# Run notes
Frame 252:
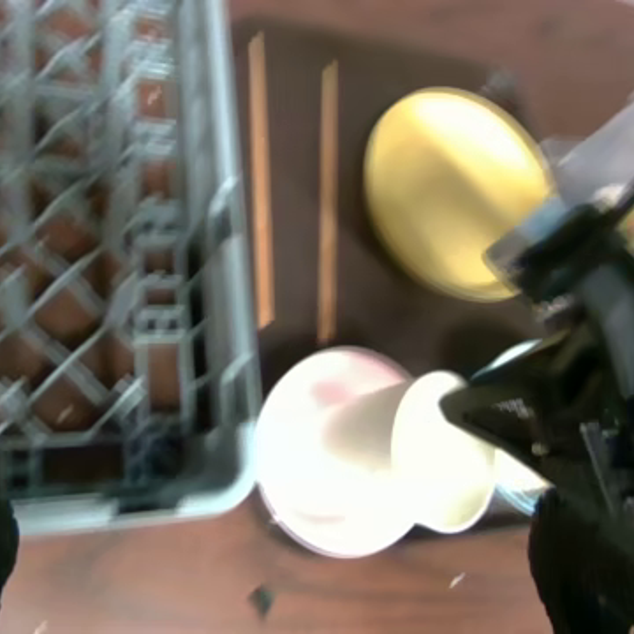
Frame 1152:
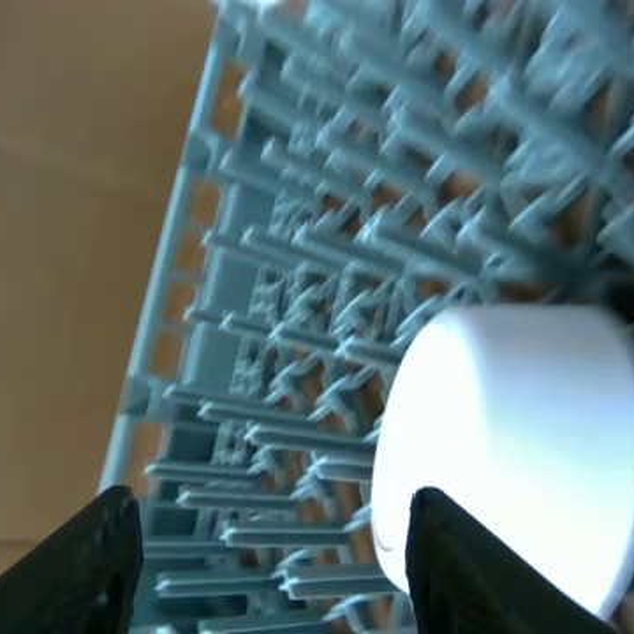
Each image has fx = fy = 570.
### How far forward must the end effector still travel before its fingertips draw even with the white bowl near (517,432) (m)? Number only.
0.056

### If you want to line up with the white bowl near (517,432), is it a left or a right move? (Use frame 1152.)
right

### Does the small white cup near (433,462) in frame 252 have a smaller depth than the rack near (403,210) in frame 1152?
yes

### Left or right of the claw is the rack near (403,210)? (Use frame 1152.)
right

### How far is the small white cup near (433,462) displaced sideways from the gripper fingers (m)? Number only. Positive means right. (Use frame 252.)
0.083

